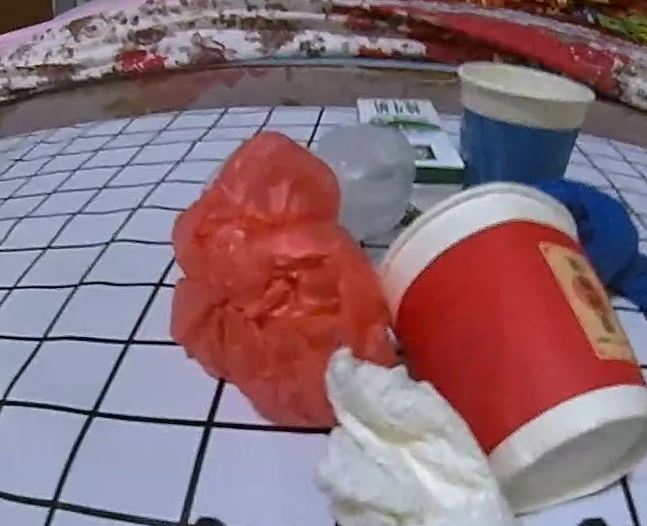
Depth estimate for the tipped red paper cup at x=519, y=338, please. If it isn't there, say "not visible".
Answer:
113 mm
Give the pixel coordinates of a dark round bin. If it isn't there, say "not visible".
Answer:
not visible
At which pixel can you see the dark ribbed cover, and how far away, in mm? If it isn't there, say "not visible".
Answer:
not visible
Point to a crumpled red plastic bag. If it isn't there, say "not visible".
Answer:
x=264, y=289
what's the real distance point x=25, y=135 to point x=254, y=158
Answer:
437 mm
